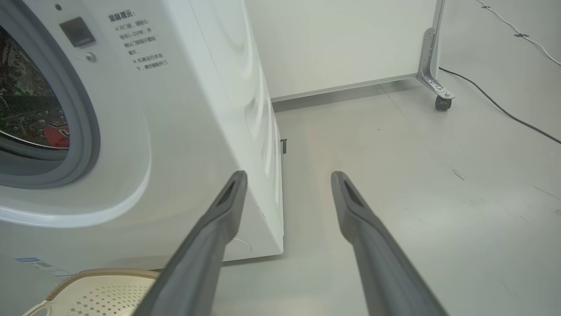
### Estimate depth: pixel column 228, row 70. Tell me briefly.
Approximately 295 mm.

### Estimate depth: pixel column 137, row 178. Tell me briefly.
Approximately 299 mm.

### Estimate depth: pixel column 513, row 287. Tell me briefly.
Approximately 339 mm.

